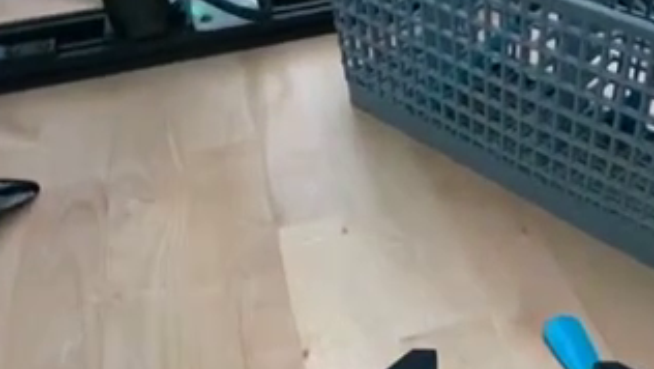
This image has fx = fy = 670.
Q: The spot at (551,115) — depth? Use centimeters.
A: 33.9 centimeters.
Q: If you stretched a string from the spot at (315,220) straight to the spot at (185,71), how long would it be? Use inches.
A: 8.2 inches.
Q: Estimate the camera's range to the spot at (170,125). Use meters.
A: 0.492 meters.
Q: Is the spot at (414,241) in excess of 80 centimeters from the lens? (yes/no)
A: No.
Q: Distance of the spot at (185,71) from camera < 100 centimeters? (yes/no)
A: Yes.
